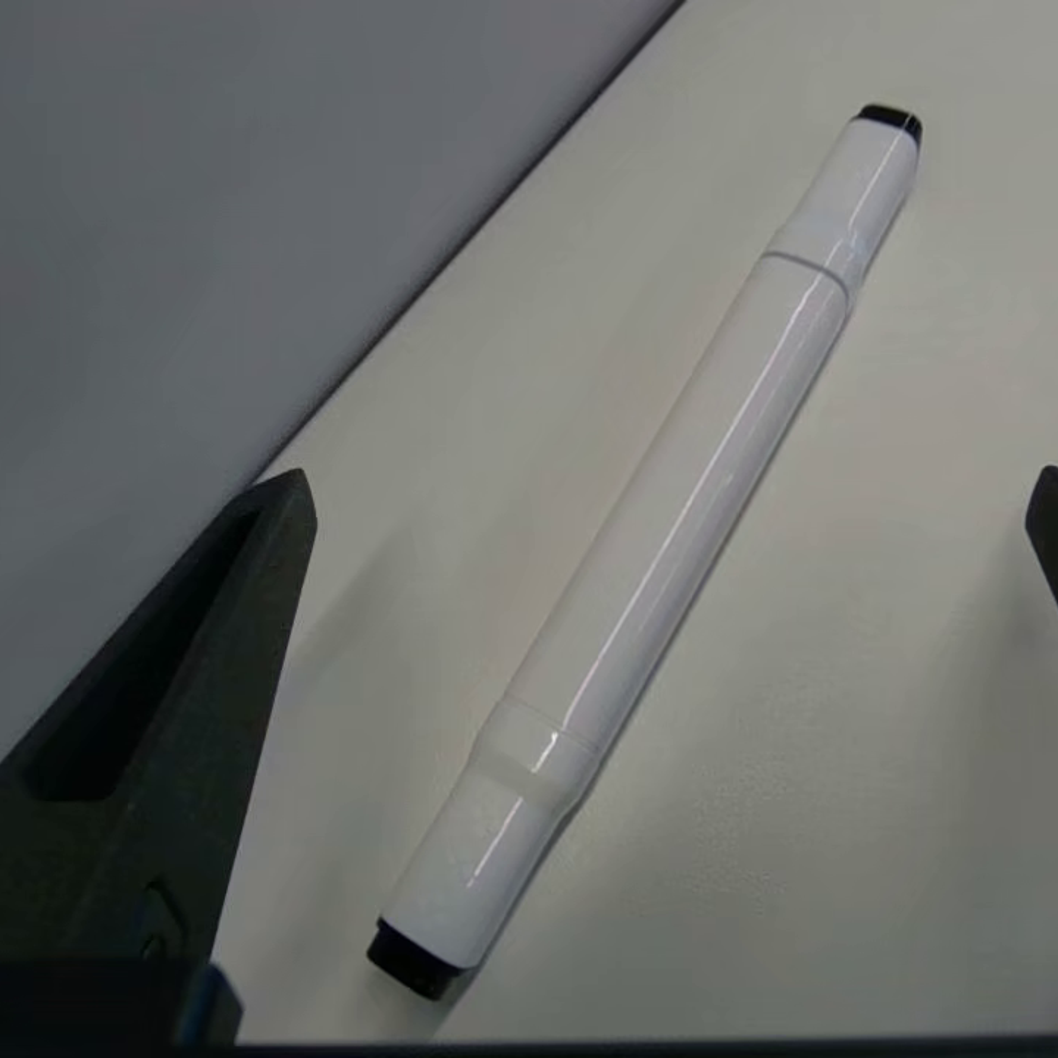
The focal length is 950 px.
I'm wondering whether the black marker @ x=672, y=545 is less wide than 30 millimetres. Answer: Yes.
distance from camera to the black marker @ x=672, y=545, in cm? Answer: 14.0
